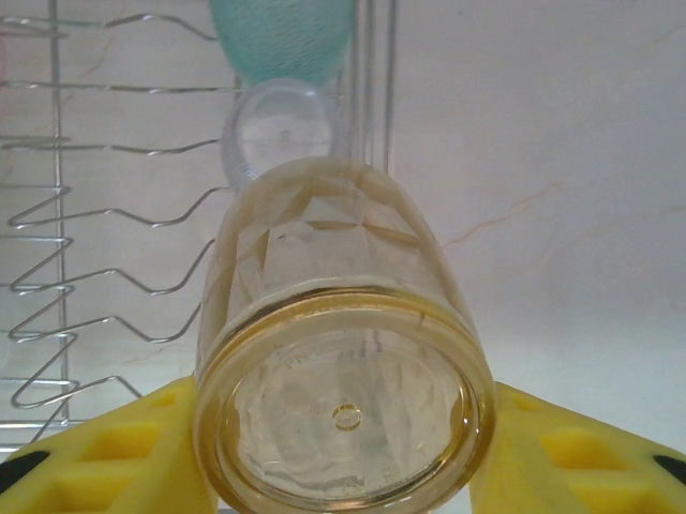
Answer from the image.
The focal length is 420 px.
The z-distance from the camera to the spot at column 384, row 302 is 0.067 m.
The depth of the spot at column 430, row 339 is 0.071 m.
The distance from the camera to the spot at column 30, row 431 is 0.289 m.
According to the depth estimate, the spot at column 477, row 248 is 0.296 m from the camera.
